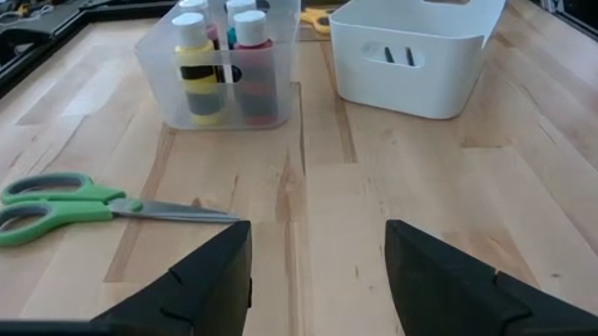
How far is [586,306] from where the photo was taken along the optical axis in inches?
8.91

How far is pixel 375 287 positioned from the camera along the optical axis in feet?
0.795

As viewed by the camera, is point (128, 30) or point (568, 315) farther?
point (128, 30)

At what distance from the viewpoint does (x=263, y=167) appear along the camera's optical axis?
0.338 metres

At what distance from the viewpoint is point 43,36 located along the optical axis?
1.853 feet

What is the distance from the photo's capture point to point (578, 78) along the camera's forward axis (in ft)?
1.392

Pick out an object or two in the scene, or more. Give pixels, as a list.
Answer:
- small clear holder [217,60]

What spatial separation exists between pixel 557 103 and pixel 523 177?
129 millimetres

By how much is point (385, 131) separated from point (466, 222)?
0.121 m

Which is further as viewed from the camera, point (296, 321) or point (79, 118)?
point (79, 118)

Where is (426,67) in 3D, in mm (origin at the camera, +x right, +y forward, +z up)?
(108, 347, 85)

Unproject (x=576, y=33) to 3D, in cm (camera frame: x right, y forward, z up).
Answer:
(34.5, 51.3, 16.8)

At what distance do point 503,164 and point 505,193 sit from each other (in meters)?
0.035

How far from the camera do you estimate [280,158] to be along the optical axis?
34.7 cm

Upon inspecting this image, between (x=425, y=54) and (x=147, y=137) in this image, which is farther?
(x=147, y=137)

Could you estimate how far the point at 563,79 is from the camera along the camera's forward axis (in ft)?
1.392

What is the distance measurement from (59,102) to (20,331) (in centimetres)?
49.9

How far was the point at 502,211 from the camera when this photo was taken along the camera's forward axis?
0.285 m
